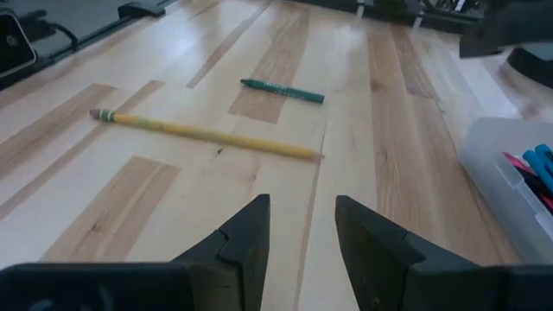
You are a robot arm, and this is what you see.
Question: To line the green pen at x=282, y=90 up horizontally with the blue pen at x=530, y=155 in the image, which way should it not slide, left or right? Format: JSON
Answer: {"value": "left"}

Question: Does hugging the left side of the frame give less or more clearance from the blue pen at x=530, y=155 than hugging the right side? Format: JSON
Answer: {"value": "more"}

